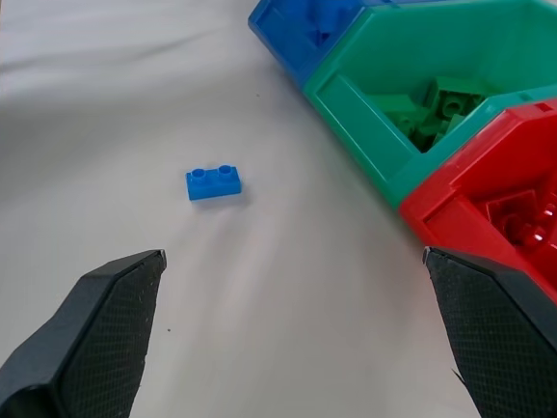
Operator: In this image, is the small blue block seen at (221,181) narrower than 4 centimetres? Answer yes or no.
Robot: Yes
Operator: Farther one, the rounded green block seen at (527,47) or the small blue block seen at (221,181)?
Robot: rounded green block
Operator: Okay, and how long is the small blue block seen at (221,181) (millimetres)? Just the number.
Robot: 32
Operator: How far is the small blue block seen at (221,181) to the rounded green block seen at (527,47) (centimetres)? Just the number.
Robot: 25.0
